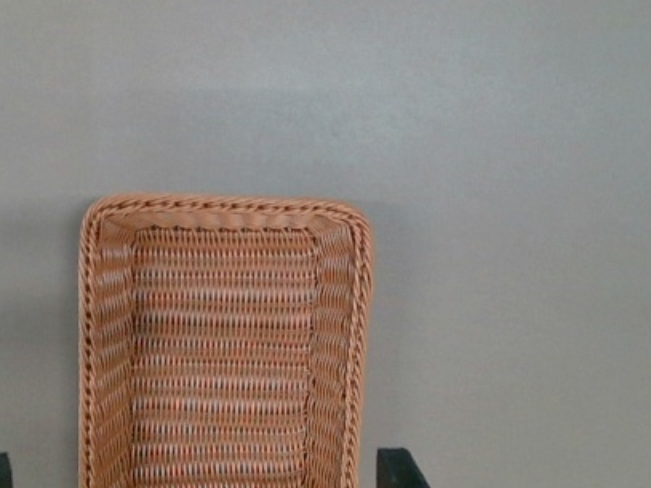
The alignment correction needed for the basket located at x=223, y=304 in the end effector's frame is 0.3 centimetres to the right and 5.2 centimetres down.
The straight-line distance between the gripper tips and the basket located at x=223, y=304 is 41.4 centimetres.
